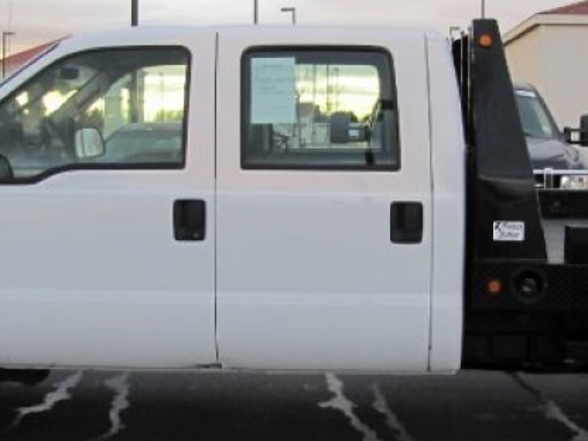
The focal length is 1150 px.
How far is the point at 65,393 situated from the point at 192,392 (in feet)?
2.53

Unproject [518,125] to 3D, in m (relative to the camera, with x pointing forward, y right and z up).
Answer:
(5.16, 1.01, 0.43)

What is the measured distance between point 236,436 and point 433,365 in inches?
56.9

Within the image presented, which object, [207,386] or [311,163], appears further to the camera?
[207,386]

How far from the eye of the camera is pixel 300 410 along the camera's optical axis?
6734 mm

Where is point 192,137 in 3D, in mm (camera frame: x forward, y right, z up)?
(5183, -450, 370)

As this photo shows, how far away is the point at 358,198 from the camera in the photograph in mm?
5070

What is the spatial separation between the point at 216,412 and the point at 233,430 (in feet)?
1.32

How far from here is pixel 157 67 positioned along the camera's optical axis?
5310 mm

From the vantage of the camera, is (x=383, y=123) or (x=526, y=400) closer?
(x=383, y=123)

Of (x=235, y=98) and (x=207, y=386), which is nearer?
(x=235, y=98)

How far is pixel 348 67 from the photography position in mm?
5248

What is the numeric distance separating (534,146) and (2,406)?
6025 mm

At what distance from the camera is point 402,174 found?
5088 mm

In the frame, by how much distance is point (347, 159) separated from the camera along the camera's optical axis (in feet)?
16.9

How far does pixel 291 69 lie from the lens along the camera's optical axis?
5.25 meters

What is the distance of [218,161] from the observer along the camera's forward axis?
515 cm

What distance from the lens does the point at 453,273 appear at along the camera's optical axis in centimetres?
511

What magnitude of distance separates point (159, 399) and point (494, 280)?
265 centimetres

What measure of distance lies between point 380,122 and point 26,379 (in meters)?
2.42

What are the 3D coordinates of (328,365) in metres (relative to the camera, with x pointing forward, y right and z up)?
(5.27, 0.16, -0.66)
